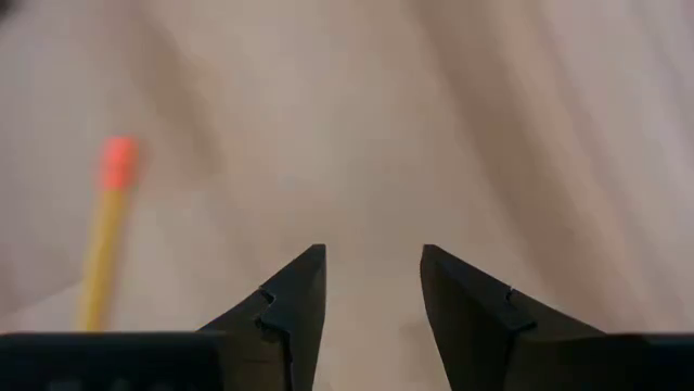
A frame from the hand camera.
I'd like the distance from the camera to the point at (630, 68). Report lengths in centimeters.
15.4
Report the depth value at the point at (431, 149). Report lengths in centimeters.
16.1
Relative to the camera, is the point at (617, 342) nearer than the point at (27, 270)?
yep
